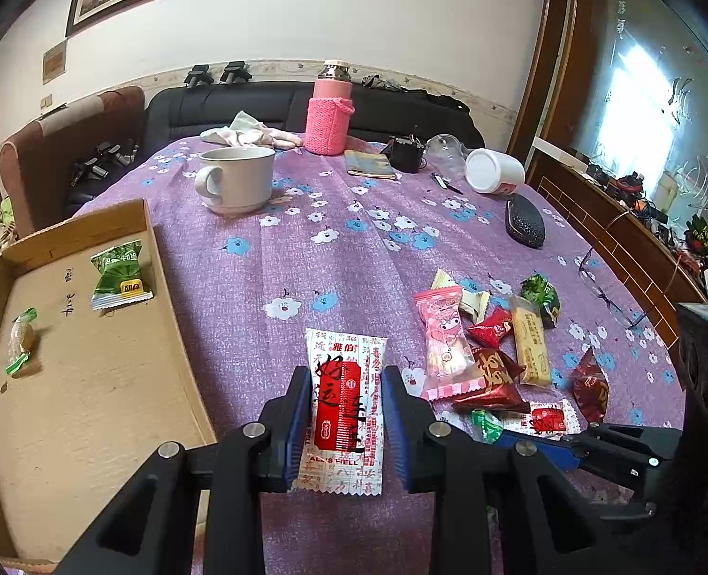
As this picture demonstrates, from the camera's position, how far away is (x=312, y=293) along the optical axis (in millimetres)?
223

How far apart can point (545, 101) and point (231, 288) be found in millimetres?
1833

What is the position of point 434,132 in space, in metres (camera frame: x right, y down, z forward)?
(0.426, -0.823, 1.326)

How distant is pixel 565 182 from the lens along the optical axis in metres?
0.959

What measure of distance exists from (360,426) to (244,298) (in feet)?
0.465

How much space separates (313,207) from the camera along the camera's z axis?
32.7cm

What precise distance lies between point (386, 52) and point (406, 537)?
5.939 ft

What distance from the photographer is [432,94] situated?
4.503 feet

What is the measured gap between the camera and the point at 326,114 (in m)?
0.440

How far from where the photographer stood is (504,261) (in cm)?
31.1

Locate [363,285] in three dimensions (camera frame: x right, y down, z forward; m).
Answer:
(0.008, -0.001, 0.237)

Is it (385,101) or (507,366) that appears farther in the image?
(385,101)

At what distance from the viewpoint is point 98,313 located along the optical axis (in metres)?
0.159

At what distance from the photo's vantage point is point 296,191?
35.2 cm

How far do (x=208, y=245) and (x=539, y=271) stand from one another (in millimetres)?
384

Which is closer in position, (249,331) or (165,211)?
(249,331)

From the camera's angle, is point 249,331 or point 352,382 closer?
point 352,382

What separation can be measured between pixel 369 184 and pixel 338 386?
36.2 centimetres

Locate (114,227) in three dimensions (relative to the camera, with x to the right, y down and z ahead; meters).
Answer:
(-0.251, -0.067, 0.221)

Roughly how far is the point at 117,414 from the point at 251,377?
9.3 cm

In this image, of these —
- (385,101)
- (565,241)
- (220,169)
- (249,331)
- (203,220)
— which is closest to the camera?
(249,331)

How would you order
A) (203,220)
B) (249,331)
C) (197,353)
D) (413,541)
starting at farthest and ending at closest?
(203,220)
(249,331)
(197,353)
(413,541)

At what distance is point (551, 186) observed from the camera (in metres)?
1.058
